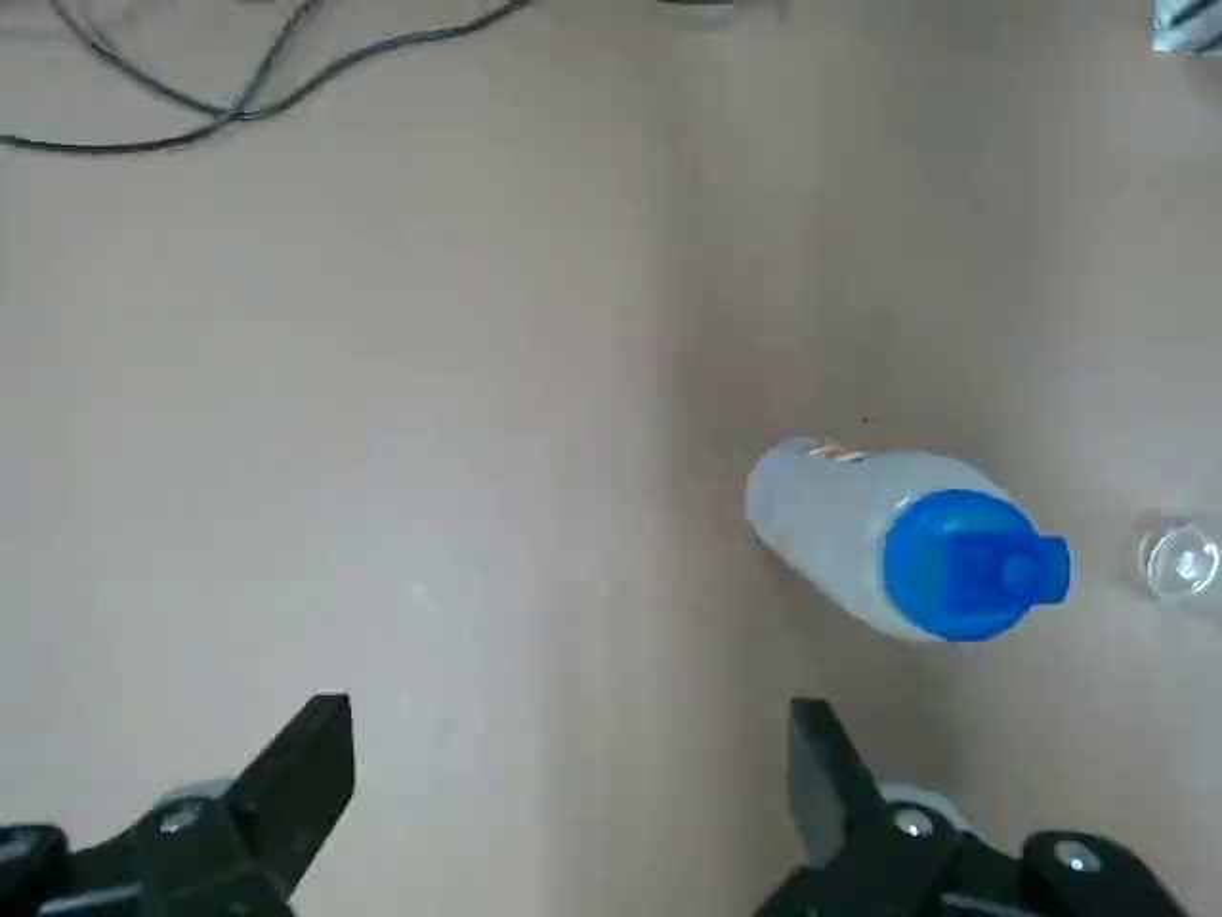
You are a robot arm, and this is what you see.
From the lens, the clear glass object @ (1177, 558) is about 0.554 metres away.
